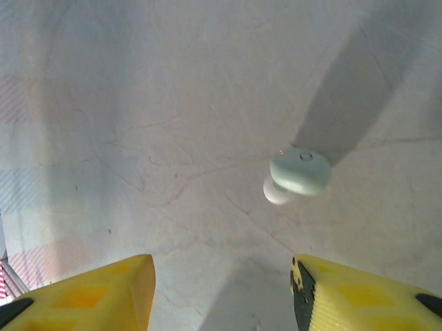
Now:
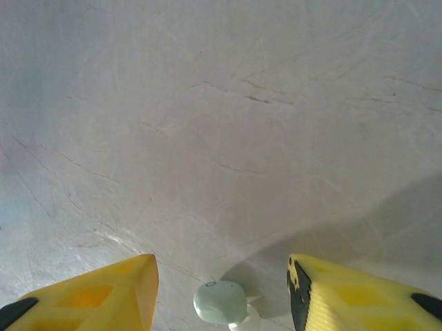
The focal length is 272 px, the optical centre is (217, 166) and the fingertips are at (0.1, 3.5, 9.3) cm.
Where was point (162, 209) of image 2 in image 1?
[222, 109]
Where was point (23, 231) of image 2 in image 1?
[126, 221]
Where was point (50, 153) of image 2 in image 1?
[129, 133]
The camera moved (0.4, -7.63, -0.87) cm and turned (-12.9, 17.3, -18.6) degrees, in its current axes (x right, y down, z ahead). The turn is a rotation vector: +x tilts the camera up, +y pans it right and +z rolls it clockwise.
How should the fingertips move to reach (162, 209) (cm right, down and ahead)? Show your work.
In image 1: (222, 109)
Lens distortion: small
With the camera's turn undone = (222, 109) rotated by (12.9, -17.3, 18.6) degrees = (167, 29)
Disparity in y = 29 - 209 = -180 px
Pixels from centre = 29 - 166 = -137 px
Depth = (focal length · move down - pixels from centre · move ahead) / disparity = (272 · (-7.63) - (-137) · (-0.87)) / (-180) = (-2075.36 - 119.19) / (-180) = -2194.55 / (-180) = 12.2 cm
Right of the camera = (x - centre x) · depth / focal length = (162 - 217) · 12.2 / 272 = -2.5 cm
Down from the camera = (y - centre y) · depth / focal length = (209 - 166) · 12.2 / 272 = 1.9 cm
Offset = (right, down, depth) - fingertips = (-2.5, 1.9, 12.2) - (0.1, 3.5, 9.3) = (-2.6, -1.6, 2.9) cm
Is that point where the fingertips would close? no
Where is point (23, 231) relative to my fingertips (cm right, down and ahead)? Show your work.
In image 1: (126, 221)
Lens distortion: small
With the camera's turn undone = (126, 221) rotated by (12.9, -17.3, 18.6) degrees = (18, 112)
Disparity in y = 112 - 231 = -119 px
Pixels from centre = 112 - 166 = -54 px
Depth = (focal length · move down - pixels from centre · move ahead) / disparity = (272 · (-7.63) - (-54) · (-0.87)) / (-119) = (-2075.36 - 46.98) / (-119) = -2122.34 / (-119) = 17.8 cm
Right of the camera = (x - centre x) · depth / focal length = (23 - 217) · 17.8 / 272 = -12.7 cm
Down from the camera = (y - centre y) · depth / focal length = (231 - 166) · 17.8 / 272 = 4.3 cm
Offset = (right, down, depth) - fingertips = (-12.7, 4.3, 17.8) - (0.1, 3.5, 9.3) = (-12.8, 0.8, 8.5) cm
Is that point where the fingertips would close? no
